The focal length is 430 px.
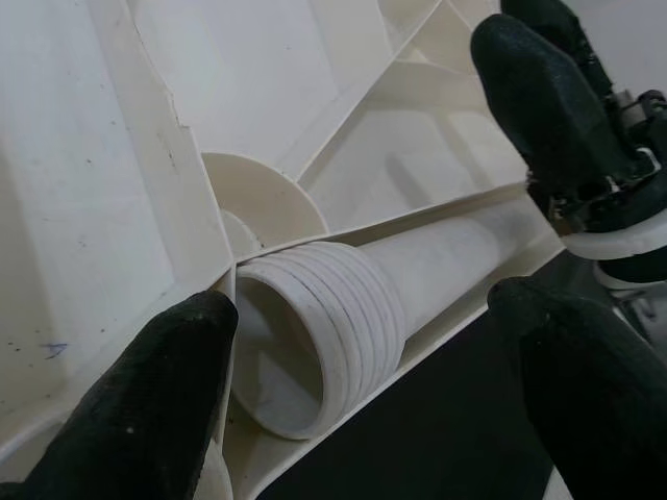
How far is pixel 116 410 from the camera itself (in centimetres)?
6.2

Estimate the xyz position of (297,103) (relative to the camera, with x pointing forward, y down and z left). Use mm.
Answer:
(191, -67, 18)

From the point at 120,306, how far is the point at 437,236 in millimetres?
119

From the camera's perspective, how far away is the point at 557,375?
7.0 cm

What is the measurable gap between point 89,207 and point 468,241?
5.63 inches

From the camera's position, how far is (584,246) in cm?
17.6

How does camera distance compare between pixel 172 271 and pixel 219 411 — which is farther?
pixel 172 271

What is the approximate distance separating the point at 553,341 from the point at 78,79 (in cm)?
14.3

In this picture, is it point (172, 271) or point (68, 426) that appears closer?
point (68, 426)

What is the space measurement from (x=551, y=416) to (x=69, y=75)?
0.151 m

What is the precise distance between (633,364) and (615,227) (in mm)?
120

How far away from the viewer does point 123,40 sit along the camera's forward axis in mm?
139

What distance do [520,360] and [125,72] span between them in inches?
5.52

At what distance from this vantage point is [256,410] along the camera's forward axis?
0.124 metres

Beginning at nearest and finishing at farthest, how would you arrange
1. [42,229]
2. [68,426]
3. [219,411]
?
[68,426] → [219,411] → [42,229]

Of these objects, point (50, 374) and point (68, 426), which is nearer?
point (68, 426)

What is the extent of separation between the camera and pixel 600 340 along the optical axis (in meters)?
0.068

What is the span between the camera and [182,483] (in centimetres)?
7.0

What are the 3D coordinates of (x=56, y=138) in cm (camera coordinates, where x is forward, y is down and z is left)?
(11.8, -3.3, 7.8)

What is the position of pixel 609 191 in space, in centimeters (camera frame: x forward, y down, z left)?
(15.2, -2.3, -9.6)

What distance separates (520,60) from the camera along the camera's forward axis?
129 mm

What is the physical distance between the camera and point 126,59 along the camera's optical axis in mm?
138

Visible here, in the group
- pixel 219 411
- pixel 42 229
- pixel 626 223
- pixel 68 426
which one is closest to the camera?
pixel 68 426
